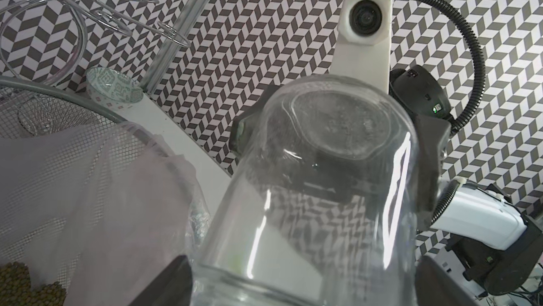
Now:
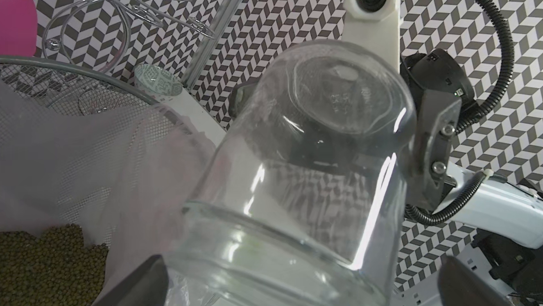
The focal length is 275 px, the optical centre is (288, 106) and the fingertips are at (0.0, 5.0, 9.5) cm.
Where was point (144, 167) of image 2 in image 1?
[109, 194]
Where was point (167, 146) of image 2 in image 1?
[138, 171]
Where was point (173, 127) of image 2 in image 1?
[144, 148]
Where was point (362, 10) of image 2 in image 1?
[355, 33]
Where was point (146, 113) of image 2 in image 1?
[111, 133]
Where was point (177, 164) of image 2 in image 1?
[152, 192]
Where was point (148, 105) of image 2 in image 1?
[113, 123]
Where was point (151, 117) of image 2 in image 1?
[117, 137]
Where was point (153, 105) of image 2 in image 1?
[120, 124]
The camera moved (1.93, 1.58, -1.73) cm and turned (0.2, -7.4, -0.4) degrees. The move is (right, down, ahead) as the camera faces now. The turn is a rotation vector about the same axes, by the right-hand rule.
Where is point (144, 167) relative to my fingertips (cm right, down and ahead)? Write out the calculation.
Same point in image 1: (109, 194)
Lens distortion: small, but non-square pixels can throw off triangulation
Depth: about 30.7 cm
Right of the camera: about -16.2 cm
Down from the camera: about 6.4 cm
Offset = (right, down, depth) - fingertips = (-16.2, 6.4, 30.7) - (0.0, 5.0, 9.5) = (-16.2, 1.4, 21.2) cm
Between the fingers? no
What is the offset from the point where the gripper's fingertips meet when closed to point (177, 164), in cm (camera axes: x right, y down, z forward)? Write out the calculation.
Same point in image 1: (152, 192)
Lens distortion: small, but non-square pixels can throw off triangulation
Depth: about 28.7 cm
Right of the camera: about -11.6 cm
Down from the camera: about 5.7 cm
Offset = (right, down, depth) - fingertips = (-11.6, 5.7, 28.7) - (0.0, 5.0, 9.5) = (-11.6, 0.7, 19.2) cm
Between the fingers? no
